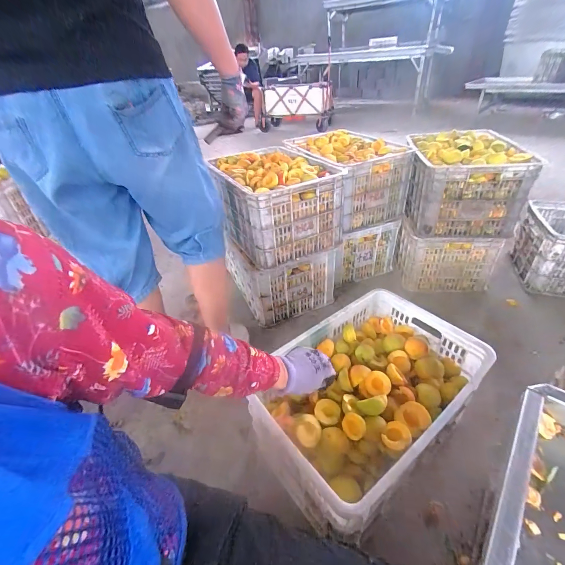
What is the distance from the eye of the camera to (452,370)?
2.604ft

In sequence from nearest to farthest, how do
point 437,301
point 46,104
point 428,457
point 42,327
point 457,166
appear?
point 42,327
point 46,104
point 428,457
point 457,166
point 437,301

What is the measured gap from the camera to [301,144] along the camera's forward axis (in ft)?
4.646

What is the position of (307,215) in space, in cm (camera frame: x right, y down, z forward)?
(8.5, -22.2, 97.7)

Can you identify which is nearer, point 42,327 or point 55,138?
point 42,327

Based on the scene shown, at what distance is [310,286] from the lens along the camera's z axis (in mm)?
1190

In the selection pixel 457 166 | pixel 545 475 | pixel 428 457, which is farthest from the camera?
pixel 457 166

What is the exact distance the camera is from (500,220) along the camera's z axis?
1.052 m

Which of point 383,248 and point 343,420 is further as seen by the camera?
point 383,248

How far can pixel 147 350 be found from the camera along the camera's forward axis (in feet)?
0.973

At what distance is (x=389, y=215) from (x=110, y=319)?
1195 mm

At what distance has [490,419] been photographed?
0.836 metres

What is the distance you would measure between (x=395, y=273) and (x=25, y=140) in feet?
4.394

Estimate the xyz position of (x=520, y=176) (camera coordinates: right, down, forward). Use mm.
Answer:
(783, -349, 952)

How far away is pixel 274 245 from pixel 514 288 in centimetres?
110.8

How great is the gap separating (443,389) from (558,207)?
1242 mm

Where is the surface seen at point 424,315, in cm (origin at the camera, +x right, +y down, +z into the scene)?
(40.1, 9.3, 83.1)

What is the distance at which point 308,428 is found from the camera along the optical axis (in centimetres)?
64.6

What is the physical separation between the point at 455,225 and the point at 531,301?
1.869 feet

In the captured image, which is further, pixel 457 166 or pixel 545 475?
pixel 457 166

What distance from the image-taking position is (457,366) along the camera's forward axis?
2.587ft

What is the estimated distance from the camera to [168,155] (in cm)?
68.6

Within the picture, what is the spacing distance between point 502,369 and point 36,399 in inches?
47.28
